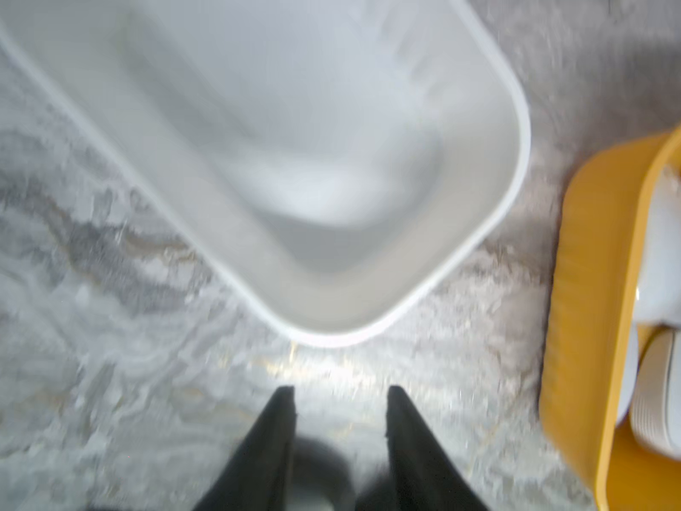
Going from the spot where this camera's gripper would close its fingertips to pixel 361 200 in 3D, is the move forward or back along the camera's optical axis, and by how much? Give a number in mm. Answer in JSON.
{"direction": "forward", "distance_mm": 103}

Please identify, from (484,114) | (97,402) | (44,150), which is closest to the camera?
(484,114)

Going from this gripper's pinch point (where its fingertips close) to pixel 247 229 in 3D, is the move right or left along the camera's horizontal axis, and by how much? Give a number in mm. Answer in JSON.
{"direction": "left", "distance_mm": 66}

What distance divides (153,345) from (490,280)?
0.254 meters

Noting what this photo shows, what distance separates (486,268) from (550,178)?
0.078 m

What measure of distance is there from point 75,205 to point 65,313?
72 millimetres

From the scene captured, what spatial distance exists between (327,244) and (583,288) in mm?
174

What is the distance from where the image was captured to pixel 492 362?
0.229 meters

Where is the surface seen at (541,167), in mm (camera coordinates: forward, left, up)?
(207, -148, 61)

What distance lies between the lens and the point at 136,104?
182 millimetres

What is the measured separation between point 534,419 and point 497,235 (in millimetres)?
150

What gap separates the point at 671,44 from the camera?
7.73 inches

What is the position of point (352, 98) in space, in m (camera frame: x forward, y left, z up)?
(0.188, -0.008, 0.099)

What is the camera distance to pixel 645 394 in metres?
0.216

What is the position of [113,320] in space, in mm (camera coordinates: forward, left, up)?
(206, 162, -43)

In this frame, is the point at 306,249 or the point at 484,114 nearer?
the point at 484,114

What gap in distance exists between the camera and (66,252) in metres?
0.197

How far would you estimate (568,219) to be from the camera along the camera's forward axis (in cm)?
20.3

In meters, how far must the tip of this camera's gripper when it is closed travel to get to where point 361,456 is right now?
0.175

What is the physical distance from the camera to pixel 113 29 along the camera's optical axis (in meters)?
0.174

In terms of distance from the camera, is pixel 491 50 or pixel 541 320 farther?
pixel 541 320

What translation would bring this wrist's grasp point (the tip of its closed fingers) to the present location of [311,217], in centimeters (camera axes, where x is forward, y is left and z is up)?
(10.3, 2.1, 7.2)

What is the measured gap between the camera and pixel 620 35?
0.635 feet

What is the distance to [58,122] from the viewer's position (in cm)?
18.3

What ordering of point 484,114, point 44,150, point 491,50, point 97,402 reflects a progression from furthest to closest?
point 97,402, point 44,150, point 484,114, point 491,50

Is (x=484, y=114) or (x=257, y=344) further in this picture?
(x=257, y=344)

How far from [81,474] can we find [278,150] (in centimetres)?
27.2
